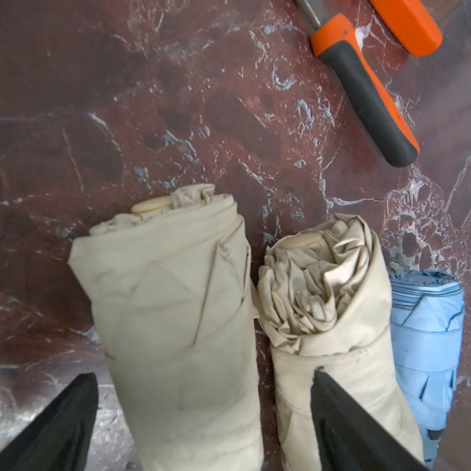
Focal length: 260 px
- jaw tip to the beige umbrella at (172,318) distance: 1.3 inches
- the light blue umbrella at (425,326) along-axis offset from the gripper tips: 2.8 inches
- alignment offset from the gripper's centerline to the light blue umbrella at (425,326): right: 6.0 inches and down: 1.7 inches
